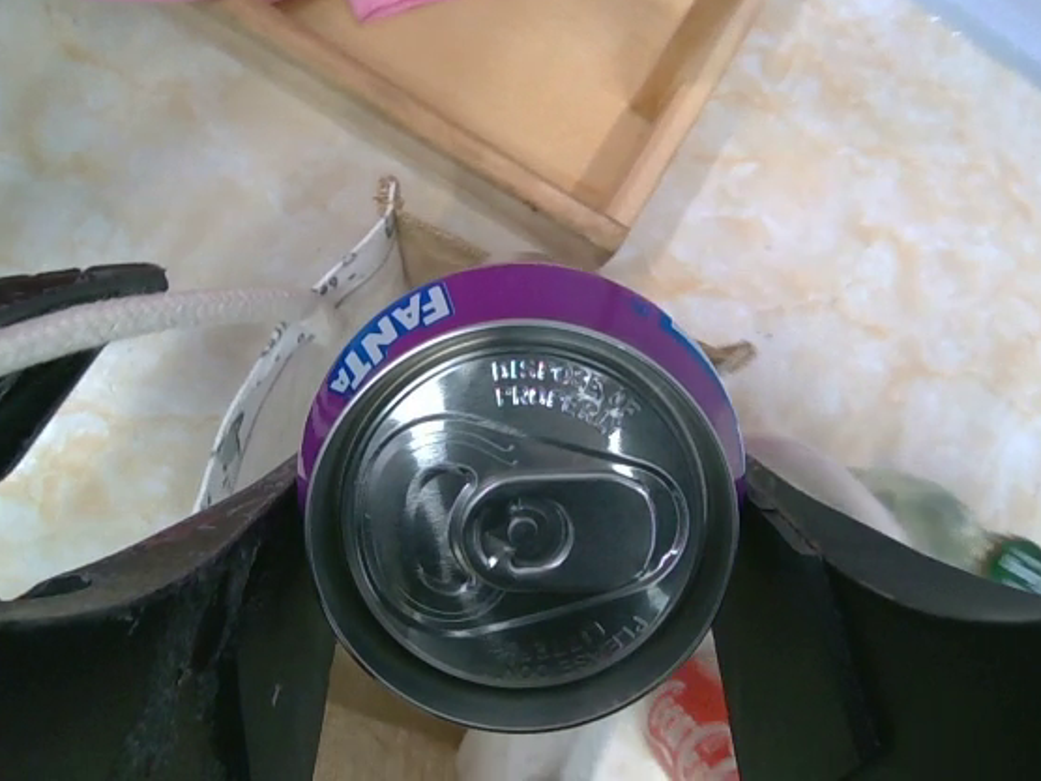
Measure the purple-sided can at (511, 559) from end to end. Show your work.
Real size ≈ 6.2 cm
Opposite edges: (493, 729), (543, 265)
Apparent size = √((543 - 493)² + (729 - 265)²) = 467 px
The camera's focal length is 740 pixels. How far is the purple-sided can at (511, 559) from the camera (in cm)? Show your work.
Depth = focal length · real size / apparent size = 740 · 6.2 / 467 = 9.8 cm
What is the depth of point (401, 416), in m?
0.10
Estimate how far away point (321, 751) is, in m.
0.35
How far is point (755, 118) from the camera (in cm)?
43.2
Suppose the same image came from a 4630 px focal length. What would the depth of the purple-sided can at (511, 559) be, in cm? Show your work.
Depth = focal length · real size / apparent size = 4630 · 6.2 / 467 = 61.5 cm
